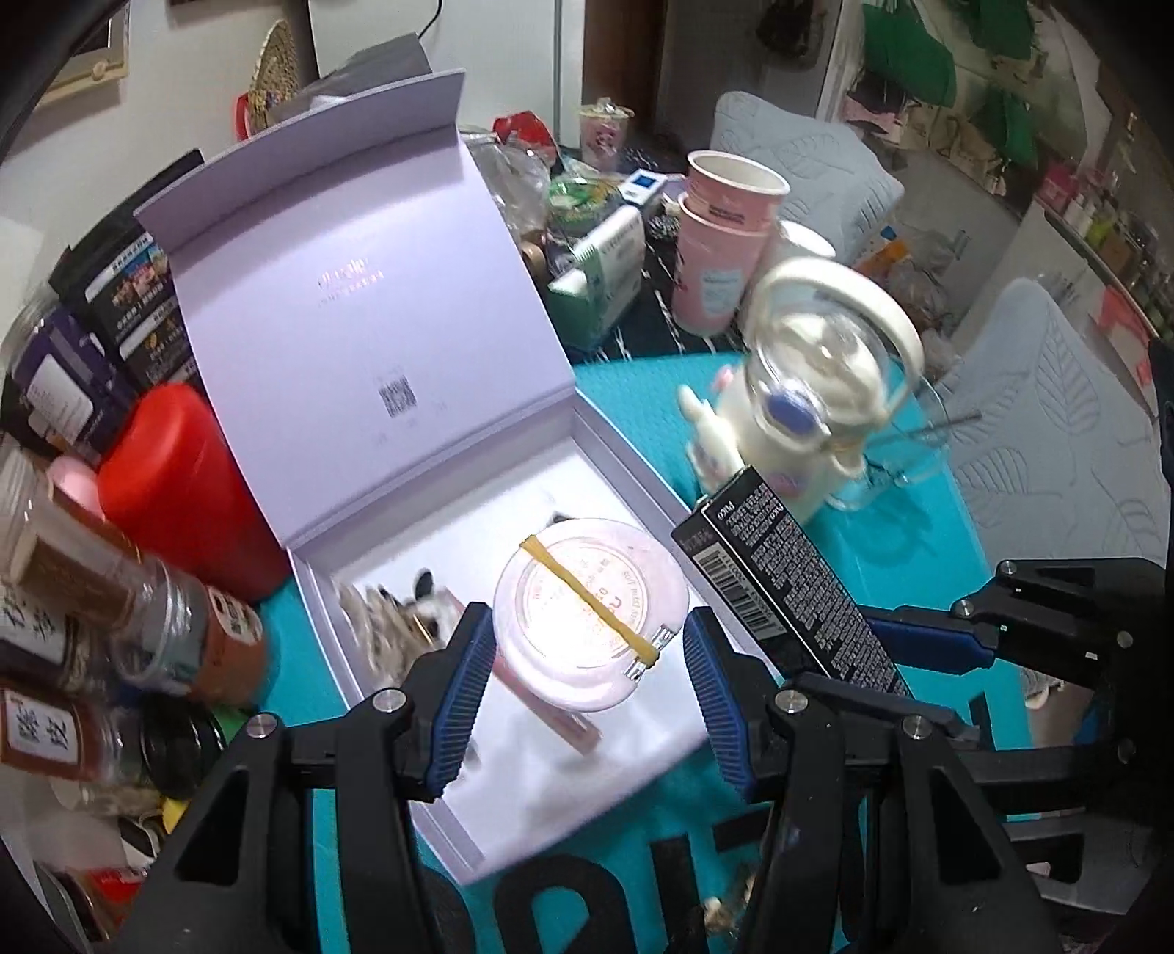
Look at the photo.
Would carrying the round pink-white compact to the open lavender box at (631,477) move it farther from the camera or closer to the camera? Farther
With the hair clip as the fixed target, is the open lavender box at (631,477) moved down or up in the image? Down
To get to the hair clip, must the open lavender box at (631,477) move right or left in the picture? Left
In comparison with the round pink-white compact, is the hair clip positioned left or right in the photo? Left
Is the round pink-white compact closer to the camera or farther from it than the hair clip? Closer
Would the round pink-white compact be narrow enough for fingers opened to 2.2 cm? No
